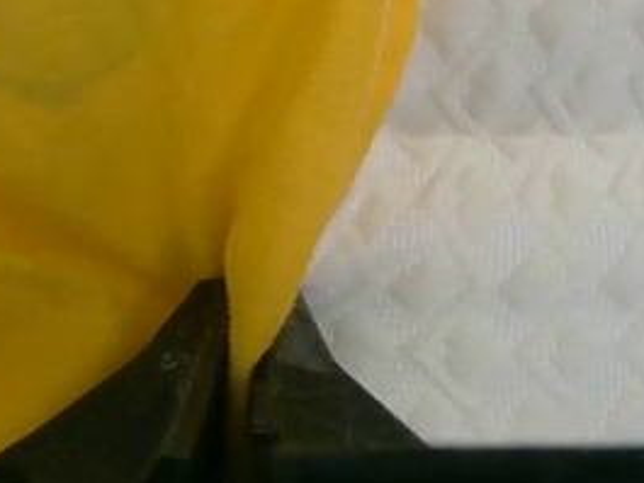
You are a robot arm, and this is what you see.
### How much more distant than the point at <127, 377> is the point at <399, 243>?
Along the depth axis, the point at <399, 243> lies beyond the point at <127, 377> by 1.6 in.

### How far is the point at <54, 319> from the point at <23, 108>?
Taking depth into account, the point at <54, 319> and the point at <23, 108> are 1.2 in apart.

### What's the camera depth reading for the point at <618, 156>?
The z-distance from the camera to the point at <618, 156> is 5.9 in.

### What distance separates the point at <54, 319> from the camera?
The range from the camera to the point at <54, 319> is 5.4 in.

